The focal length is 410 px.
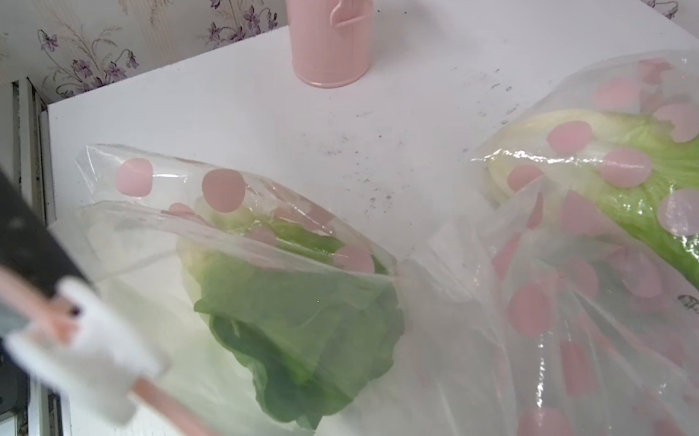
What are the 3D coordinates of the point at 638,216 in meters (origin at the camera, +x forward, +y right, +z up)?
(0.297, 0.185, -0.001)

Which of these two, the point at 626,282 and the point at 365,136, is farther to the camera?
the point at 365,136

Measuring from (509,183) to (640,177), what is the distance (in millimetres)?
84

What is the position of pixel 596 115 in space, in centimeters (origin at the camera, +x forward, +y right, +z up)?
(32.4, 17.0, 6.5)

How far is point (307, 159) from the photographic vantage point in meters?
0.424

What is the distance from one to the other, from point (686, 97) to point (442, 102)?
0.206 metres

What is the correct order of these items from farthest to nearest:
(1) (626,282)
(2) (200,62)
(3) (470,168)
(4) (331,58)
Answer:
(2) (200,62), (4) (331,58), (3) (470,168), (1) (626,282)

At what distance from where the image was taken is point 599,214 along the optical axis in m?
0.311

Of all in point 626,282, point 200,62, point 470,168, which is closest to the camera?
point 626,282

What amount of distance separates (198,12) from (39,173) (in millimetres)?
285

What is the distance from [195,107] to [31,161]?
0.188 metres

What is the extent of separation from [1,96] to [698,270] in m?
0.699

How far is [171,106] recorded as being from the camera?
18.57 inches

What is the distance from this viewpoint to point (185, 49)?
58.2cm

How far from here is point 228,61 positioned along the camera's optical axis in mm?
517

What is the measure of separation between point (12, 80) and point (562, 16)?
685 millimetres

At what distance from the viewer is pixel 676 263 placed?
286mm

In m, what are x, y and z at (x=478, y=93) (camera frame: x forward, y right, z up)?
(0.479, 0.133, 0.121)

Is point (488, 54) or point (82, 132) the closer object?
point (82, 132)

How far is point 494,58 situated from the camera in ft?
1.685

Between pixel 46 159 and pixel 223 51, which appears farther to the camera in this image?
pixel 223 51

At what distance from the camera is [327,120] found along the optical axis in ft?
1.496

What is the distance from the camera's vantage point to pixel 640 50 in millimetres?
519
